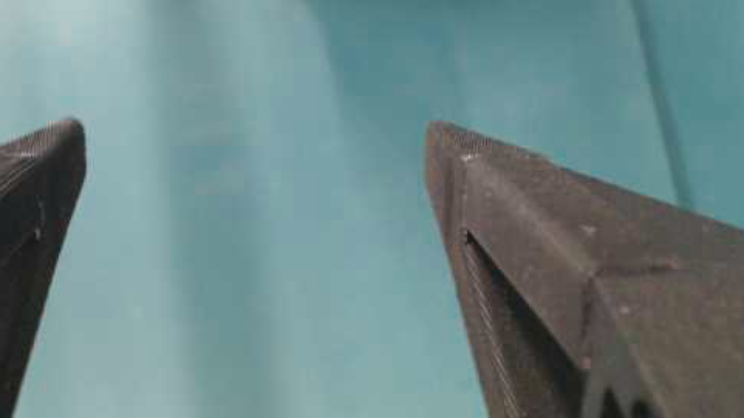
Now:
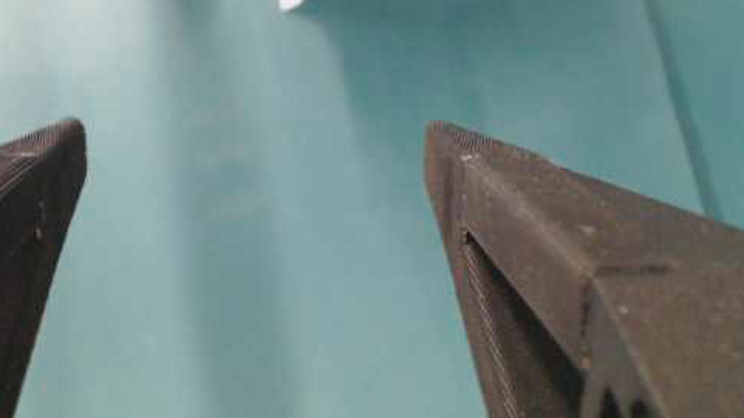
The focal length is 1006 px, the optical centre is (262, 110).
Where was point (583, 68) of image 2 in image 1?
[566, 51]
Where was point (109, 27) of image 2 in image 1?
[96, 0]
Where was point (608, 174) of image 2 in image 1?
[586, 155]
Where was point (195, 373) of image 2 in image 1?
[182, 344]
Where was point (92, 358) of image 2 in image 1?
[82, 328]
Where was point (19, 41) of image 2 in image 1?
[6, 12]
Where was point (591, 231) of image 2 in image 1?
on the gripper
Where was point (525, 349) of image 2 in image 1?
on the gripper
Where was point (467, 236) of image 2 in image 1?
on the gripper
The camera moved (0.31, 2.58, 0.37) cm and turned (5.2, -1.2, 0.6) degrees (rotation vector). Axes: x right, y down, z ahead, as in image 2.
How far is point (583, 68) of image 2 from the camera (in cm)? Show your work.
Same point in image 1: (566, 51)
Lens distortion: small
Without the rotation = (566, 51) rotated by (-5.2, 1.2, -0.6) degrees = (589, 139)
Parallax in y = 139 - 68 = 71 px
Pixels from centre = 139 - 110 = 29 px
Depth = (focal length · move down - pixels from centre · move ahead) / parallax = (1006 · 2.58 - 29 · 0.37) / 71 = (2595.48 - 10.73) / 71 = 2584.75 / 71 = 36.4 cm
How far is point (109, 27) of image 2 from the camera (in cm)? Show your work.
Same point in image 1: (96, 0)
Lens distortion: small
Without the rotation = (96, 0) rotated by (-5.2, 1.2, -0.6) degrees = (118, 94)
Parallax in y = 94 - 27 = 67 px
Pixels from centre = 94 - 110 = -16 px
Depth = (focal length · move down - pixels from centre · move ahead) / parallax = (1006 · 2.58 - (-16) · 0.37) / 67 = (2595.48 - (-5.92)) / 67 = 2601.4 / 67 = 38.8 cm
